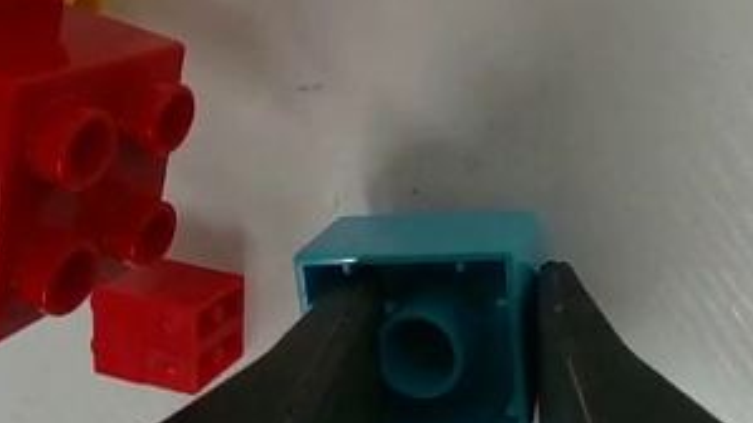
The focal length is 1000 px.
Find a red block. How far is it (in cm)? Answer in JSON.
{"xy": [167, 321], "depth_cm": 16.0}
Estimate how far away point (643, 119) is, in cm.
14.4
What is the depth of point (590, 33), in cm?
14.4
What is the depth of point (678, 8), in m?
0.139
